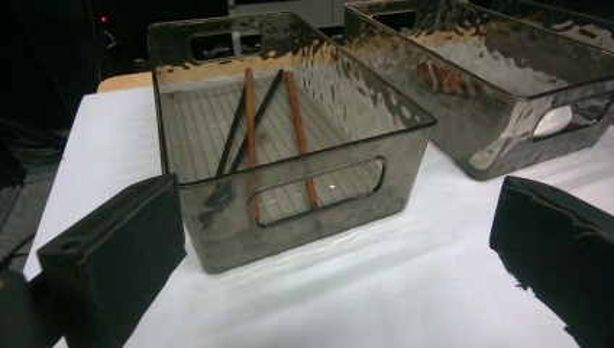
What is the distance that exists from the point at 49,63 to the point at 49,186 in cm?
44.8

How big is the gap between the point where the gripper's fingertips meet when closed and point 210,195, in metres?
0.07

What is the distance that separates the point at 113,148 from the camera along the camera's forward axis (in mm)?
291

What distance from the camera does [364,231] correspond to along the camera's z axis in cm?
22.1

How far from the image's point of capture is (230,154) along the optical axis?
28.1cm

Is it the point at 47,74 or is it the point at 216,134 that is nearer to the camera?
the point at 216,134

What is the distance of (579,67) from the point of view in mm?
298

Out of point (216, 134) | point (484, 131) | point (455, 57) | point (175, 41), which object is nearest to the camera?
point (484, 131)

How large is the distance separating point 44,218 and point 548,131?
0.40m

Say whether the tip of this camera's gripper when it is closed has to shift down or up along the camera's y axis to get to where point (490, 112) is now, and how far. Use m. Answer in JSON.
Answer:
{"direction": "up", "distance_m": 0.053}

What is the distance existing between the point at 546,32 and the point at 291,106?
0.27 meters

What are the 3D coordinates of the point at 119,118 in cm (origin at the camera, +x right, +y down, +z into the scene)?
(-19.8, -6.0, 33.1)

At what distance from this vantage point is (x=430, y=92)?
0.28 metres

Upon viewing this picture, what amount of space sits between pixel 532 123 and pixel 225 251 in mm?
233

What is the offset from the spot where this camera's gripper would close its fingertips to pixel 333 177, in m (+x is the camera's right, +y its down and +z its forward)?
(0.012, -0.005, 0.145)

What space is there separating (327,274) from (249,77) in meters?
0.26

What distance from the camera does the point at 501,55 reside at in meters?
0.37

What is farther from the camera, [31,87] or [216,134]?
[31,87]

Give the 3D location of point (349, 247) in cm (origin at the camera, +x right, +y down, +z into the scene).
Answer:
(2.9, 4.9, 21.1)

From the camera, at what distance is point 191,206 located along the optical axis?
153 millimetres

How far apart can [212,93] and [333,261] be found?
0.836ft

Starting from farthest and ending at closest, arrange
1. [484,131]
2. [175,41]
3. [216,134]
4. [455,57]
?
[455,57] > [175,41] > [216,134] > [484,131]

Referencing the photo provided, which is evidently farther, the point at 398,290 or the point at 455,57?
the point at 455,57

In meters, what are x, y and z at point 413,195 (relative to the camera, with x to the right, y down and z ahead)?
(0.084, 0.016, 0.248)

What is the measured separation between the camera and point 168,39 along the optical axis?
1.088 feet

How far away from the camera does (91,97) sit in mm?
365

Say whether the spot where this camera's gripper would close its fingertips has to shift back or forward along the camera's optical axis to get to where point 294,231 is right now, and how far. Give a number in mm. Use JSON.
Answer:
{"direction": "forward", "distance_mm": 82}
